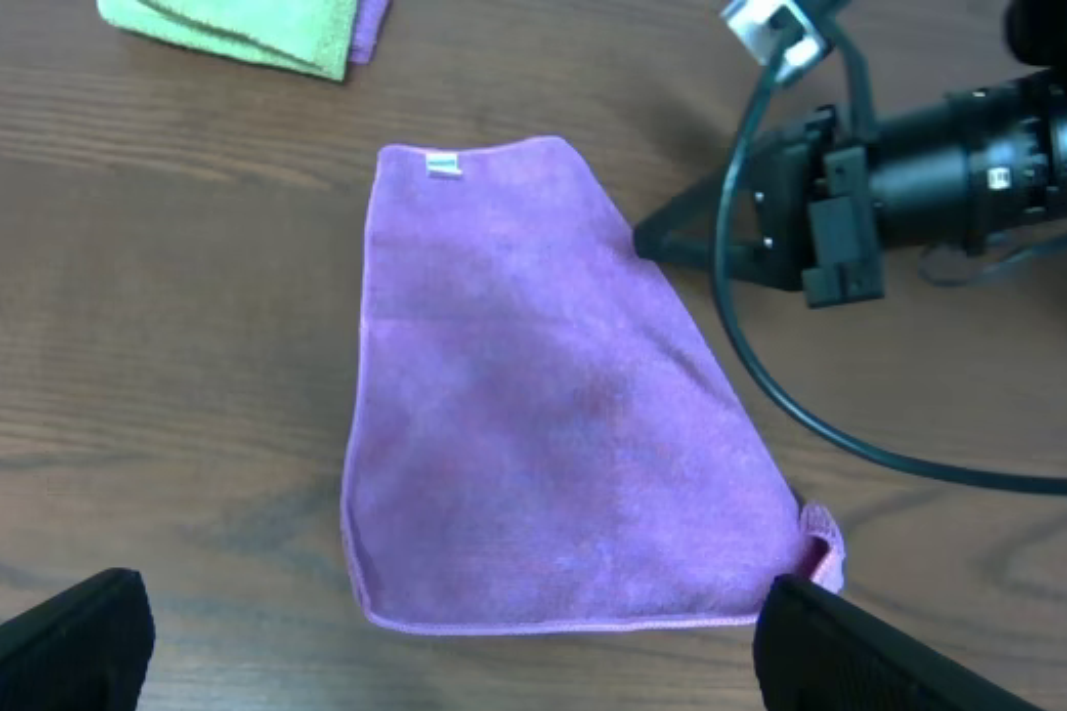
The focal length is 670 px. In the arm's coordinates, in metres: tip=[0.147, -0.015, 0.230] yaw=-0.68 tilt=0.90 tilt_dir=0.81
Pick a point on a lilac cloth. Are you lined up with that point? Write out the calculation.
Lilac cloth: pixel (568, 498)
Going straight down, the gripper lands at: (386, 660)
Error right in the image ~ 0.090 m
Error up in the image ~ 0.079 m
Image right, in the arm's axes = (cos(yaw), sin(yaw)) = (cos(-0.68), sin(-0.68)) = (0.778, -0.629)
Image up, in the arm's axes = (-sin(yaw), cos(yaw)) = (0.629, 0.778)
Move = error right * image right + error up * image up = 0.090 * (0.778, -0.629) + 0.079 * (0.629, 0.778) = (0.120, 0.005) m
Goal = tip + move = (0.147, -0.015) + (0.120, 0.005) = (0.267, -0.010) m
Distance to move = sqrt(0.120**2 + 0.005**2) = 0.120 m
Lined up (within 0.02 m)? 0.120 >= 0.02, so no
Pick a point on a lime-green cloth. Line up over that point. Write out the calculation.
Lime-green cloth: pixel (289, 33)
Going straight down, the gripper lands at: (386, 660)
Error right in the image ~ -0.081 m
Error up in the image ~ 0.359 m
Image right, in the arm's axes = (cos(yaw), sin(yaw)) = (cos(-0.68), sin(-0.68)) = (0.778, -0.629)
Image up, in the arm's axes = (-sin(yaw), cos(yaw)) = (0.629, 0.778)
Move = error right * image right + error up * image up = -0.081 * (0.778, -0.629) + 0.359 * (0.629, 0.778) = (0.163, 0.330) m
Goal = tip + move = (0.147, -0.015) + (0.163, 0.330) = (0.310, 0.315) m
Distance to move = sqrt(0.163**2 + 0.330**2) = 0.368 m
Lined up to begin with (within 0.02 m)? 0.368 >= 0.02, so no
